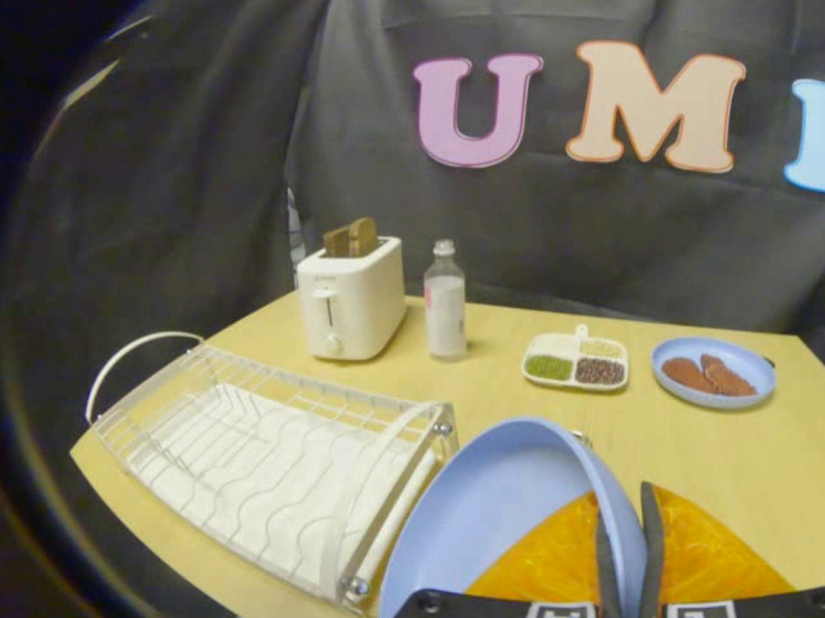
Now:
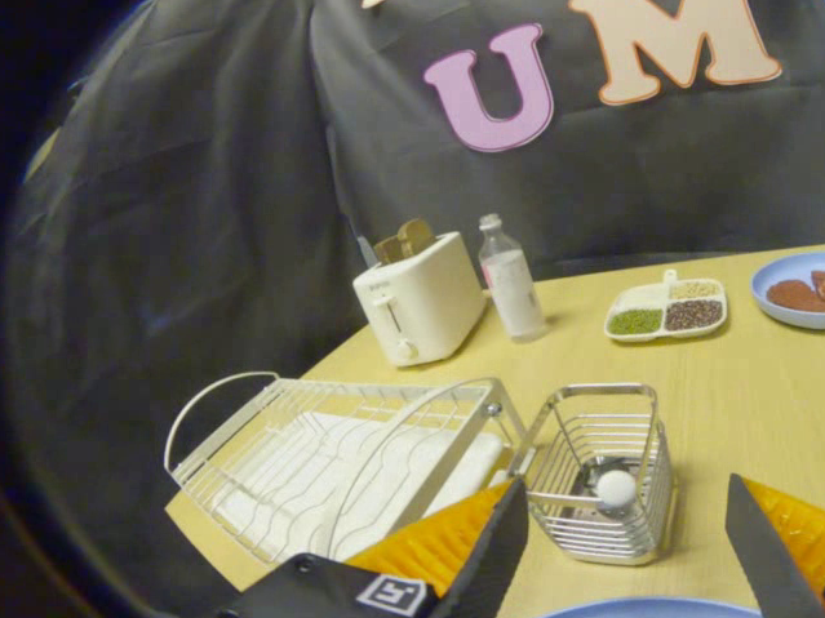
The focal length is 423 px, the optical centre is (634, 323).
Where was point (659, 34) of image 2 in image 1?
[642, 103]
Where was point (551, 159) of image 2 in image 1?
[498, 189]
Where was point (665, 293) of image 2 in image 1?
[576, 346]
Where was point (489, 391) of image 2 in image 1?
[441, 412]
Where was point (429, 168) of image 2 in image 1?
[382, 162]
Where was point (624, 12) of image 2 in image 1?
[621, 72]
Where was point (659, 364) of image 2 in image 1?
[565, 409]
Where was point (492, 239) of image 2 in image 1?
[441, 263]
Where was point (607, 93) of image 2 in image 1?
[574, 146]
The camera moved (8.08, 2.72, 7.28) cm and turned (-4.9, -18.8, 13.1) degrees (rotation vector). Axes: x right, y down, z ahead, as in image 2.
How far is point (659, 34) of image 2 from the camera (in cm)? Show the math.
In image 1: (642, 103)
Lens distortion: too large to triangulate
Depth by eye ≈ 59.2 cm
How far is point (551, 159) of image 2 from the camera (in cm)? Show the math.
In image 1: (498, 189)
Lens distortion: too large to triangulate
Depth by eye ≈ 75.5 cm
